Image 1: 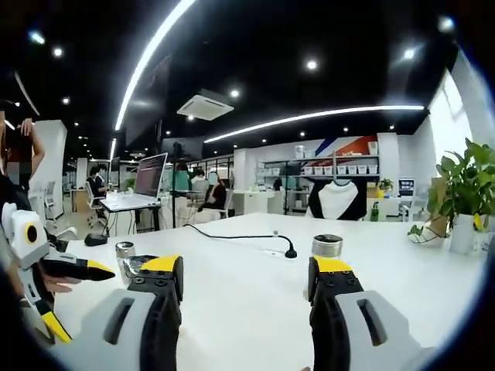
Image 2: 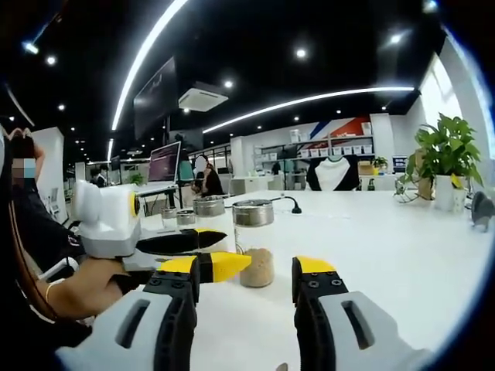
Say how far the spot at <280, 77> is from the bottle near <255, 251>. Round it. roughly 371 cm
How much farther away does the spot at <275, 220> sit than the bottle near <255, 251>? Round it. roughly 33 cm
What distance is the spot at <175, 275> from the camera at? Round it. roughly 8 cm
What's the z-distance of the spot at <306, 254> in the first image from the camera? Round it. roughly 45 cm
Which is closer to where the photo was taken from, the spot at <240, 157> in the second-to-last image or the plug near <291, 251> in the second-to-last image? the plug near <291, 251> in the second-to-last image
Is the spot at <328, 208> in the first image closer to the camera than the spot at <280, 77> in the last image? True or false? true
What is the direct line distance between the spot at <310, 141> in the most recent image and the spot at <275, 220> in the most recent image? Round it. roughly 512 cm
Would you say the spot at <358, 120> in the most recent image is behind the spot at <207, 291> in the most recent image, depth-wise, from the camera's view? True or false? true
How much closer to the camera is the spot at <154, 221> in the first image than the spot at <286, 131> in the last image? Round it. 475 cm
